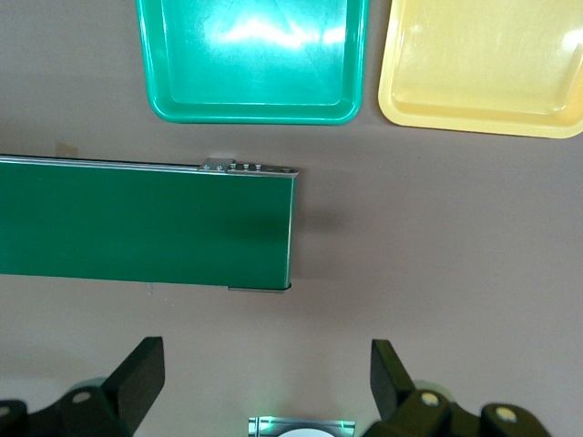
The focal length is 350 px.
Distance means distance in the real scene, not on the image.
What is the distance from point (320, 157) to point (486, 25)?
9.56 inches

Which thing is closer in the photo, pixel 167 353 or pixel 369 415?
pixel 167 353

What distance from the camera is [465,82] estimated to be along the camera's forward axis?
1.393ft

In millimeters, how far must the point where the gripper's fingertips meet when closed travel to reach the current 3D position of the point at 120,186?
324

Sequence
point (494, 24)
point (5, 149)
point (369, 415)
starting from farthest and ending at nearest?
point (369, 415), point (5, 149), point (494, 24)

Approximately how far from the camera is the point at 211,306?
0.548 metres

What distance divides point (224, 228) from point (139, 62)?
22.5 cm

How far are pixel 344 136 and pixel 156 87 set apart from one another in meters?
0.235

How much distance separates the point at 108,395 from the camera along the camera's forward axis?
0.113 metres

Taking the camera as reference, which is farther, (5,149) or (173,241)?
(5,149)

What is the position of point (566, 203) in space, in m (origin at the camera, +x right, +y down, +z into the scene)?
(0.374, -0.023, 0.479)

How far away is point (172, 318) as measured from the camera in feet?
1.828

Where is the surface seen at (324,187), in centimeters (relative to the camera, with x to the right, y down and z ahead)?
(4.1, -4.4, 47.5)

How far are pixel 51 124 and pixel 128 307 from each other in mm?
285

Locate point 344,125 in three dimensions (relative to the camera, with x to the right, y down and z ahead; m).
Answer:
(0.064, -0.120, 0.445)

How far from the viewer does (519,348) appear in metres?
0.573

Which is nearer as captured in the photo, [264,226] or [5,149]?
[264,226]

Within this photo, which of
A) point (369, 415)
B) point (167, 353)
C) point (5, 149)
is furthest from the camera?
point (369, 415)

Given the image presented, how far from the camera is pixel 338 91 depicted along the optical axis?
431 mm

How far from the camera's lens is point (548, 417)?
634mm

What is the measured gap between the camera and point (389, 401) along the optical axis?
0.120 meters

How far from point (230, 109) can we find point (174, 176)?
0.354ft

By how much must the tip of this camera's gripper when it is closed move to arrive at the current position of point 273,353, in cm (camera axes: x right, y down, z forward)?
(-2.2, 16.2, 41.8)

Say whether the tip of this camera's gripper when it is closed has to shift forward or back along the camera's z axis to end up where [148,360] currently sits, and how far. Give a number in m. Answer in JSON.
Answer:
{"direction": "back", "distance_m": 0.029}

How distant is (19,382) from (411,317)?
680 mm

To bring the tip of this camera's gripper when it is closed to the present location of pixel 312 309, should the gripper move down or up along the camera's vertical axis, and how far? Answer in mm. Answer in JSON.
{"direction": "down", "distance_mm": 79}

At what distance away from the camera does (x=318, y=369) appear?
1.947 ft
